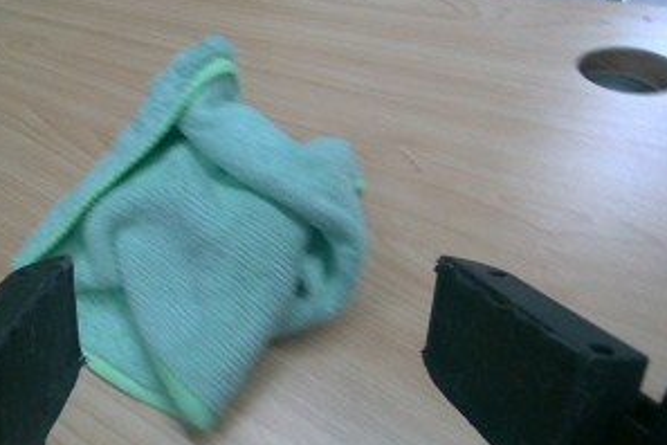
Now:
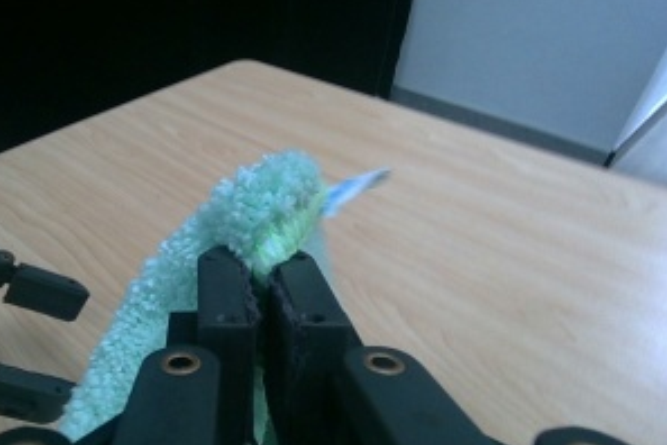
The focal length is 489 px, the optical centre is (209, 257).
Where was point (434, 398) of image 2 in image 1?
on the gripper
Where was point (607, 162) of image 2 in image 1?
hidden
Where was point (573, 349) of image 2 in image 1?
[418, 182]
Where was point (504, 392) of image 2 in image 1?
hidden
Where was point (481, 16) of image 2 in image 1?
out of view
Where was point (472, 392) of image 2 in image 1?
hidden
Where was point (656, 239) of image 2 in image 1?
[508, 45]
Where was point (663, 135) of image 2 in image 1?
out of view
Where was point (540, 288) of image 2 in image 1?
[384, 123]
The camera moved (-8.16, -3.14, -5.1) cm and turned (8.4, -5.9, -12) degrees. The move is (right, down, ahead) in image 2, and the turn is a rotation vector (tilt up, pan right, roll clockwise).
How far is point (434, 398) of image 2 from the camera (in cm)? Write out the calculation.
Same point in image 1: it moves with the camera, so can't triangulate
Depth: about 6.3 cm
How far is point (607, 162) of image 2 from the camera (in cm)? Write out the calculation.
Same point in image 1: hidden, so can't triangulate
Depth: about 141.1 cm
